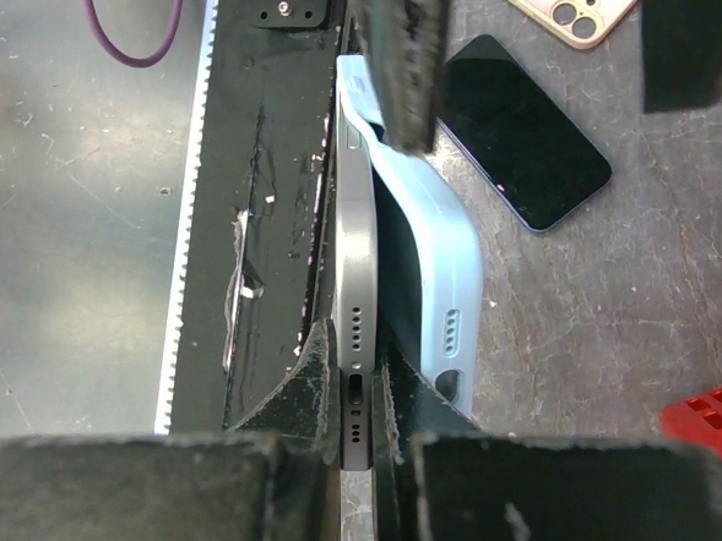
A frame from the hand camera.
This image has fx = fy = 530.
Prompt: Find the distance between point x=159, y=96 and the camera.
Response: About 18.7 inches

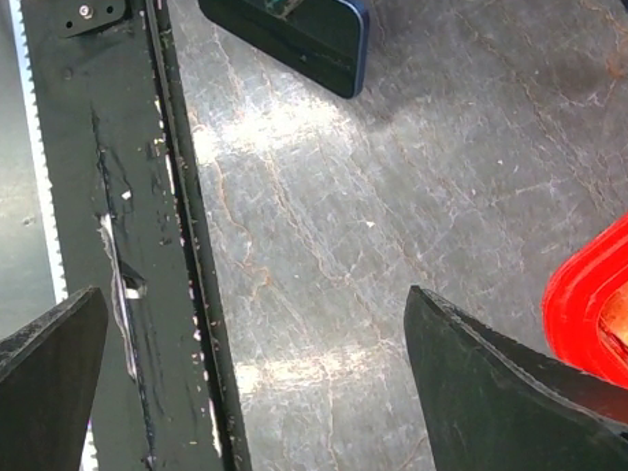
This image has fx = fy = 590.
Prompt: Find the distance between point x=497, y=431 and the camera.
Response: About 3.7 inches

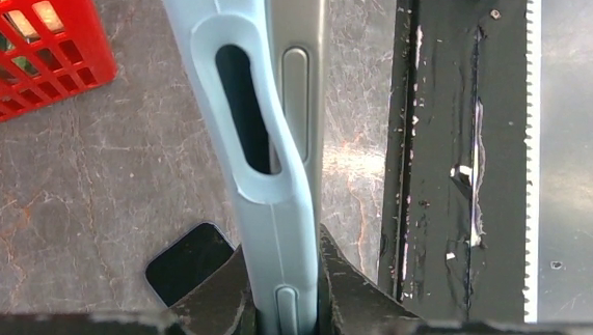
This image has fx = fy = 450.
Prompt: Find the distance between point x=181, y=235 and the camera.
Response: About 14.7 inches

